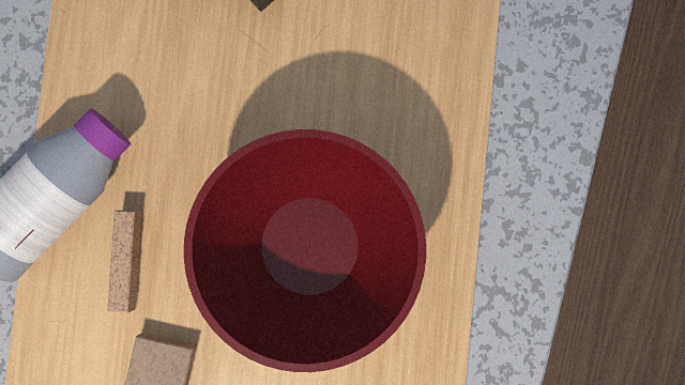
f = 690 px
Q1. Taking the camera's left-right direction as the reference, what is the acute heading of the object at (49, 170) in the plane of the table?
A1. 46°

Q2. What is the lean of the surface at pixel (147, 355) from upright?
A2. 90°

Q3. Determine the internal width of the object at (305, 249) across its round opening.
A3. 116 millimetres

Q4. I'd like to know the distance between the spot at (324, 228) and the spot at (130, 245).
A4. 114 millimetres

